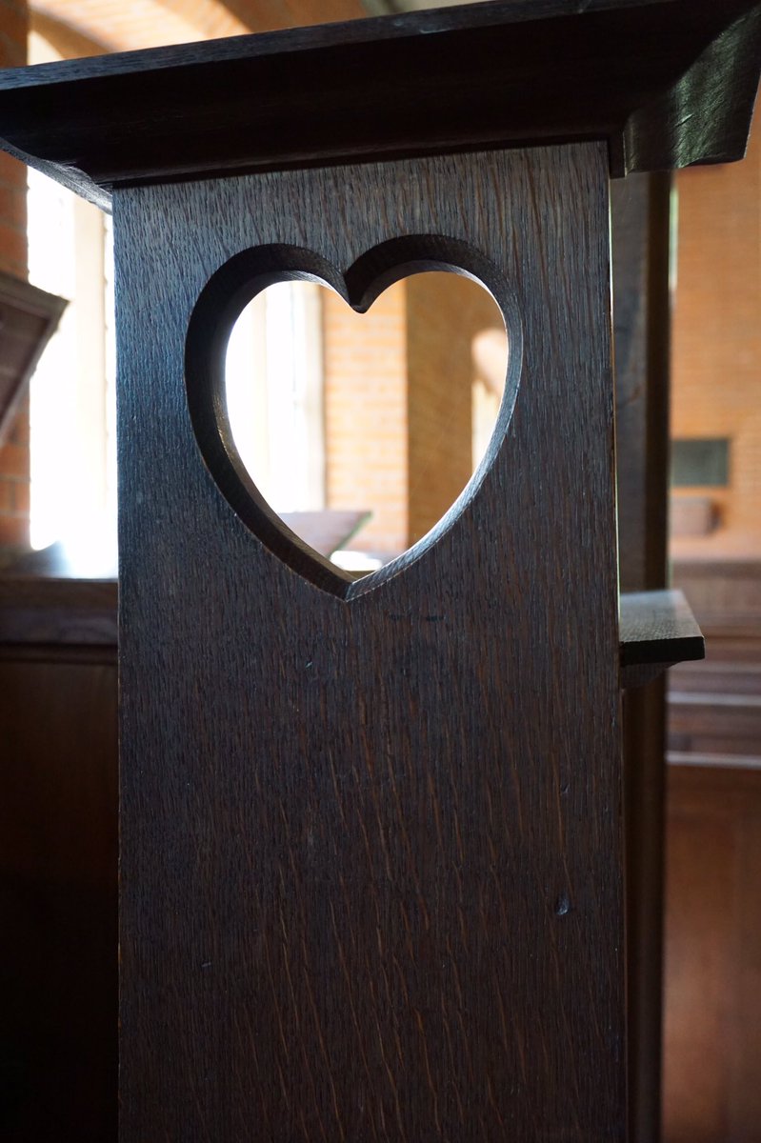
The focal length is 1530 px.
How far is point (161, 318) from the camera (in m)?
0.932
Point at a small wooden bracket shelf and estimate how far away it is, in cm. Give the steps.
Location: (656, 634)
Opposite edges: (632, 686), (676, 591)
Span in pixels = sqrt((676 - 632)^2 + (686 - 591)^2) = 105 px
Actual span: about 6.5 cm
Depth = focal length * actual span / span in pixels = 1530 * 6.5 / 105 = 94.7 cm
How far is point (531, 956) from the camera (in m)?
0.912
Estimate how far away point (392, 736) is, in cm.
91.9
